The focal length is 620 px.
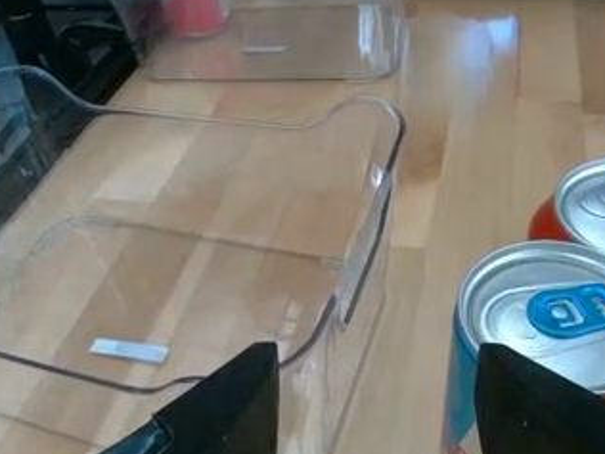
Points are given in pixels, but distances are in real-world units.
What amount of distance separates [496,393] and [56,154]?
438 mm

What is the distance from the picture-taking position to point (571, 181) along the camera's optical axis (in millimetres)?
210

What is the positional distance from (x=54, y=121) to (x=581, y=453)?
432 millimetres

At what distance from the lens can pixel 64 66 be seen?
1.825ft

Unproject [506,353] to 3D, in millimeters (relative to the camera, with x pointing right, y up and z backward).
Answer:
(33, -20, -98)

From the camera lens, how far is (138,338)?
1.099 feet

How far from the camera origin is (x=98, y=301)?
358mm

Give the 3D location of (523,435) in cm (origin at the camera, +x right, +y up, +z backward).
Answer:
(3.0, -2.8, -8.2)

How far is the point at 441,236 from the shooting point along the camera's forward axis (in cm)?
36.9

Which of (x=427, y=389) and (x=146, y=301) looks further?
(x=146, y=301)

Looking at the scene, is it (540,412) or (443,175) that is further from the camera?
(443,175)

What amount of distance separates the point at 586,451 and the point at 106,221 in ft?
1.250

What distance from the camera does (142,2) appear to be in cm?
50.7

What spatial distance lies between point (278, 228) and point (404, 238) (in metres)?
0.078

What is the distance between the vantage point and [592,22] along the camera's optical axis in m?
0.544

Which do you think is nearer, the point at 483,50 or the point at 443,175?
the point at 443,175

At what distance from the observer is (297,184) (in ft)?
1.375
